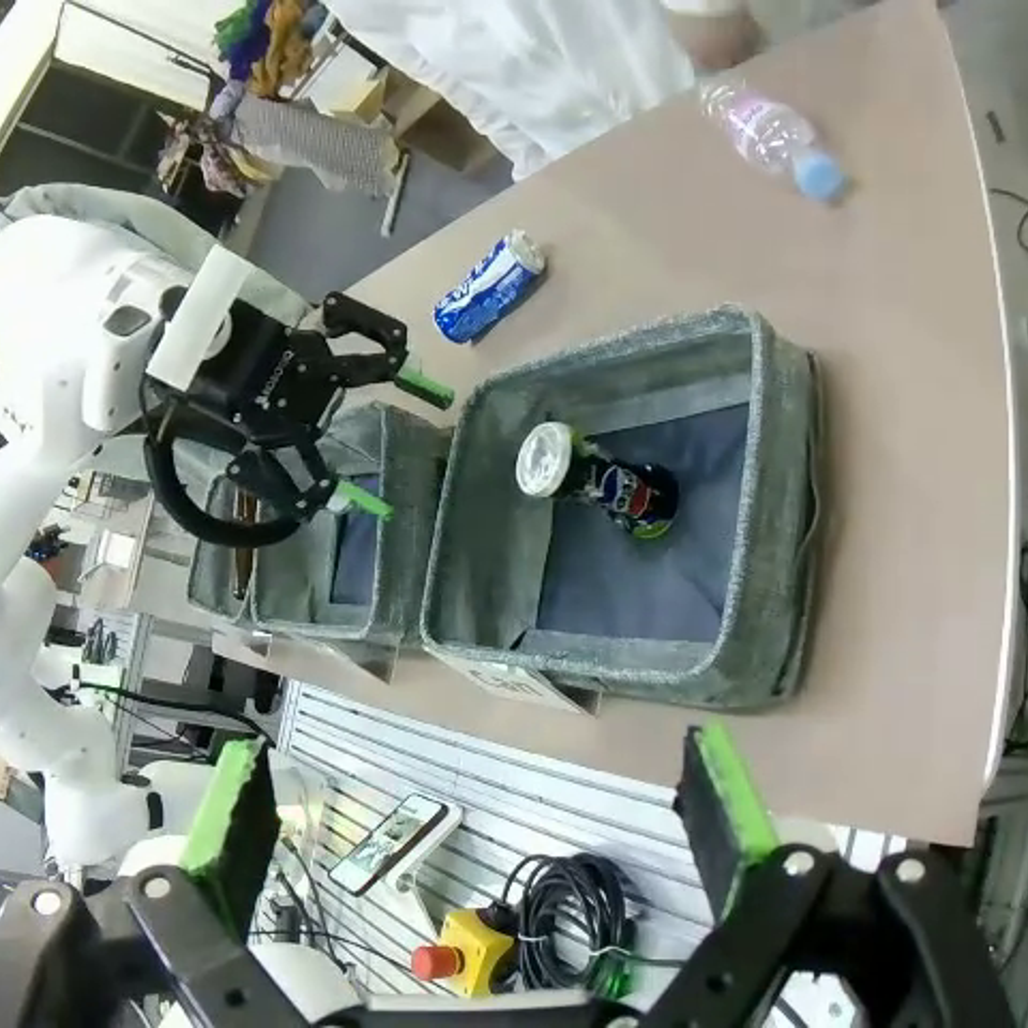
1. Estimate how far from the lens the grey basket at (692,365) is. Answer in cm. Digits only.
50
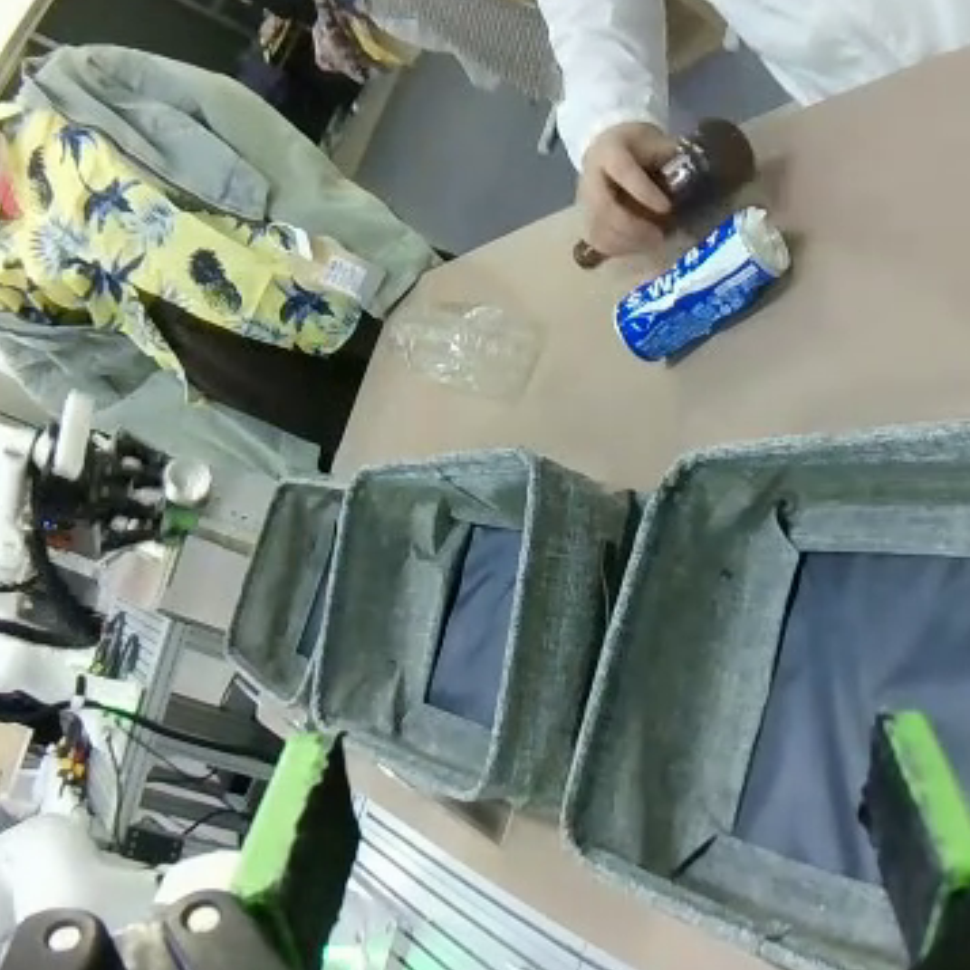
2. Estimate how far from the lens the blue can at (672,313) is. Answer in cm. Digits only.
66
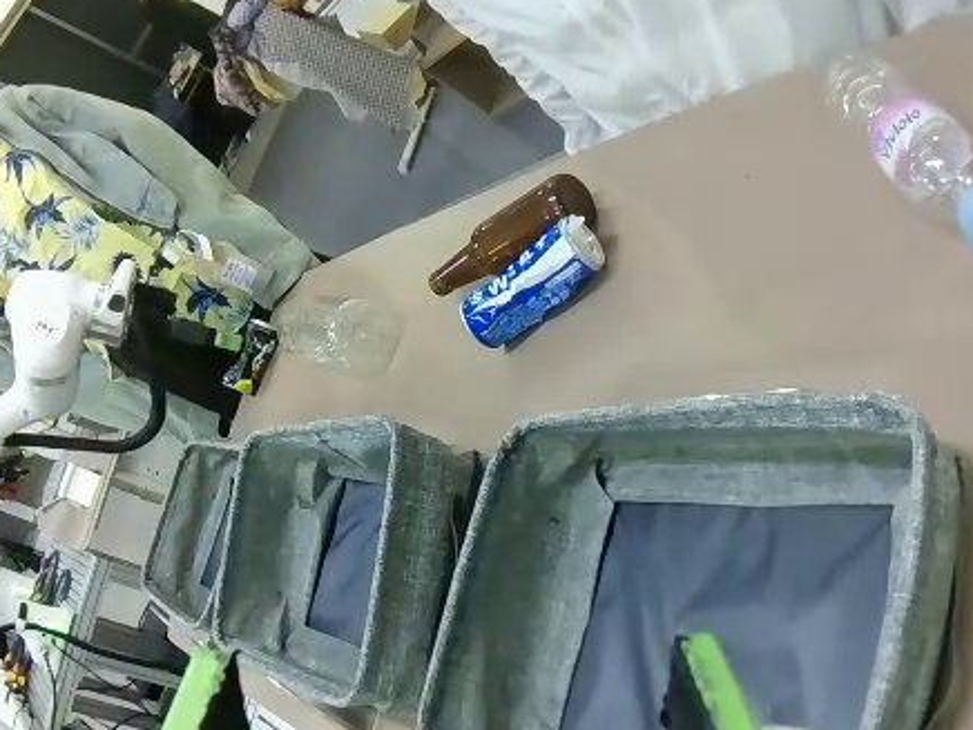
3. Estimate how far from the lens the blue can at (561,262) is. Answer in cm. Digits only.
61
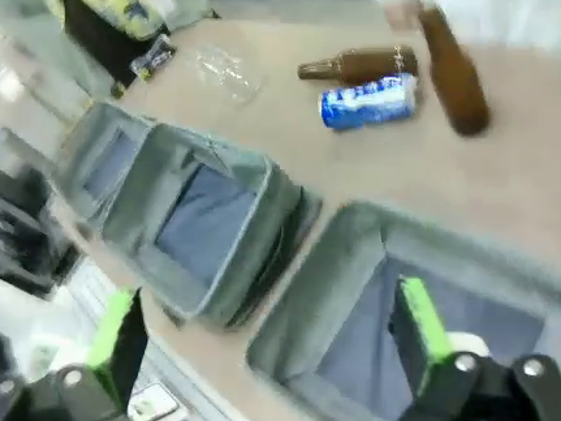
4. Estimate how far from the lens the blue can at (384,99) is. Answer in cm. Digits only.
59
